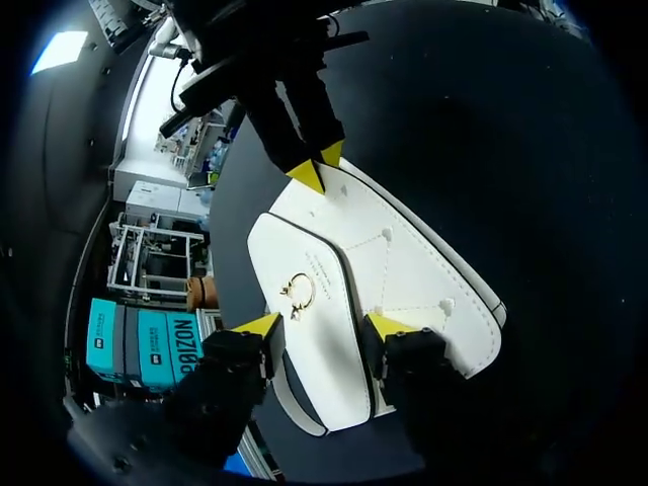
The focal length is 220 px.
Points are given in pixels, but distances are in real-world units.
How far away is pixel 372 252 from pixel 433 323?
0.054m

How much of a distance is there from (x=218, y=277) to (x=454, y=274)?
51.6cm

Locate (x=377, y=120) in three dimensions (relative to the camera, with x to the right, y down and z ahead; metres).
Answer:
(0.047, -0.104, 0.162)

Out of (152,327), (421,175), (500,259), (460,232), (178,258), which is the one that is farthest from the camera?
(178,258)

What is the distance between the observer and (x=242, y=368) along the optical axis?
0.065m

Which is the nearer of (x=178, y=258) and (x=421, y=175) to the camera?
(x=421, y=175)

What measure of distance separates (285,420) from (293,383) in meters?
0.084

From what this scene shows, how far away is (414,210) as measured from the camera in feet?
0.435

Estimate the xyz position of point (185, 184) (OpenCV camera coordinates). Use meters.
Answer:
(-3.111, -1.260, 3.996)

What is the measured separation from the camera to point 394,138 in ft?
0.487

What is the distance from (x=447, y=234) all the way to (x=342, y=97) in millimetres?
187

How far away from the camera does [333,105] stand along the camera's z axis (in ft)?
0.695

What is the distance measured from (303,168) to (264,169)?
0.708ft

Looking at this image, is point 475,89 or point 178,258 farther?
point 178,258

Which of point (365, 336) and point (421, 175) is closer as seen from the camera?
point (365, 336)

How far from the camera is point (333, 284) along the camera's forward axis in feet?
0.436

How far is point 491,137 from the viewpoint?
0.296ft

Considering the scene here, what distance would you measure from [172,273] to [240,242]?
10.552 ft

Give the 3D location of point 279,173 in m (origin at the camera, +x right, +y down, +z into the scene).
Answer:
(-0.061, -0.094, 0.285)

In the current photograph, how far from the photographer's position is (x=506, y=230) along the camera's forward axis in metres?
0.085

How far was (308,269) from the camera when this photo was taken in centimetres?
15.3

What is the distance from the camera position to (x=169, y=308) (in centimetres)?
187.7

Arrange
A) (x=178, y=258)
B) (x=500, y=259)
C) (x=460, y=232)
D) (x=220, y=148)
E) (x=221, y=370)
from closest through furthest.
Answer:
(x=221, y=370), (x=500, y=259), (x=460, y=232), (x=178, y=258), (x=220, y=148)
